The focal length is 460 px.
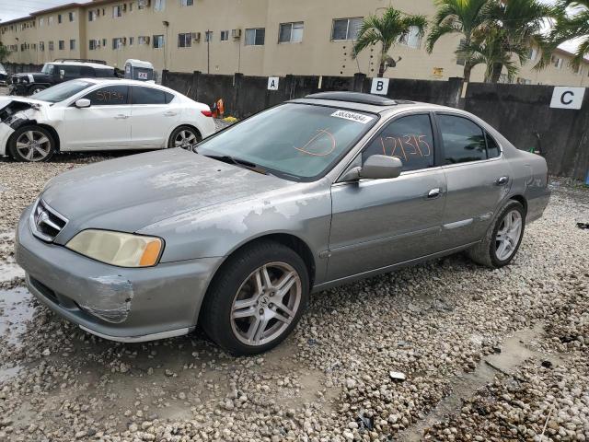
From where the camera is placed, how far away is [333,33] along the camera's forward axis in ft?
67.9

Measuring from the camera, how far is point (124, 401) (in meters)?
2.39

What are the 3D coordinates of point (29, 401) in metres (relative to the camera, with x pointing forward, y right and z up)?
(2.33, -1.35, -0.92)

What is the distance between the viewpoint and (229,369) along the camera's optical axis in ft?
8.95

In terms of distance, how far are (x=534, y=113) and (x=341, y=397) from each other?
10.3 m

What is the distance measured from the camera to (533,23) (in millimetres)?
12977

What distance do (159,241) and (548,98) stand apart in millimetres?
10682

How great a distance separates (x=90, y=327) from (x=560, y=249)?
528 centimetres

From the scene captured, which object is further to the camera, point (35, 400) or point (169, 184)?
point (169, 184)

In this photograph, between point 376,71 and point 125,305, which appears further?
point 376,71

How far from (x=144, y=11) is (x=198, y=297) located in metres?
35.8

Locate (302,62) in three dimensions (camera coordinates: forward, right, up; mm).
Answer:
(22094, 379, 7702)

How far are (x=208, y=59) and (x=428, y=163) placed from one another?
2515cm

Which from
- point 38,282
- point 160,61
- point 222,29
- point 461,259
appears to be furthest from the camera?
point 160,61

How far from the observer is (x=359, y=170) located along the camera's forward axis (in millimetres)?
3100

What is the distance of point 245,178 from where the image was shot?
118 inches

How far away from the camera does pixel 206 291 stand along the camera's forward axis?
2541mm

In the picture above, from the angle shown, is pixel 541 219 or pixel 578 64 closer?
pixel 541 219

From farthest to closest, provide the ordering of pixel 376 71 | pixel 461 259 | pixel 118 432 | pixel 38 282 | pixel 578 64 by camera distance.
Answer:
pixel 376 71 → pixel 578 64 → pixel 461 259 → pixel 38 282 → pixel 118 432

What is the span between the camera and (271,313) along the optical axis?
2869mm

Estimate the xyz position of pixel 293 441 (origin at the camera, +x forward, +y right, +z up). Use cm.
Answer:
(224, -1, -109)

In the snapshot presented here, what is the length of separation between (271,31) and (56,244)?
23.0m

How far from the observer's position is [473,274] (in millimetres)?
4500
